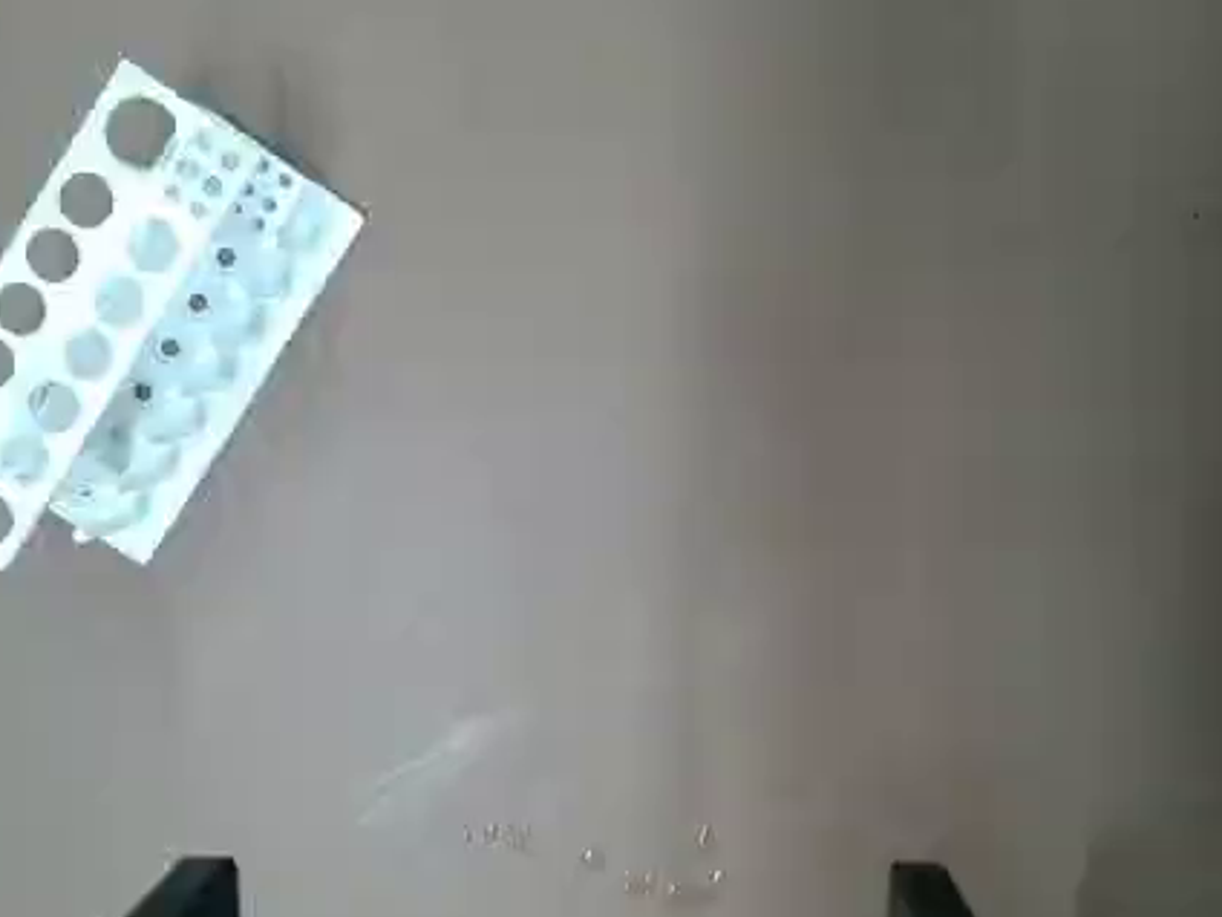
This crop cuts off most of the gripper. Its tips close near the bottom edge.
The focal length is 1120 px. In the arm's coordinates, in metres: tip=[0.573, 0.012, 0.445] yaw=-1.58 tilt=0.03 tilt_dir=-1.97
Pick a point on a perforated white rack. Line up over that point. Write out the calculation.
Perforated white rack: at (168, 258)
Where the gripper would land: (603, 496)
Gap right in the picture ≈ -0.185 m
Gap up in the picture ≈ 0.116 m
Picture right, in the arm's axes = (cos(yaw), sin(yaw)) = (cos(-1.58), sin(-1.58)) = (-0.009, -1.000)
Picture up, in the arm's axes = (-sin(yaw), cos(yaw)) = (1.000, -0.009)
Move = gap right × picture right + gap up × picture up = -0.185 × (-0.009, -1.000) + 0.116 × (1.000, -0.009) = (0.118, 0.184) m
New position = tip + move = (0.573, 0.012) + (0.118, 0.184) = (0.691, 0.196) m
Length of the move = √(0.118² + 0.184²) = 0.219 m
Already lined up (within 0.02 m)? 0.219 ≥ 0.02, so no
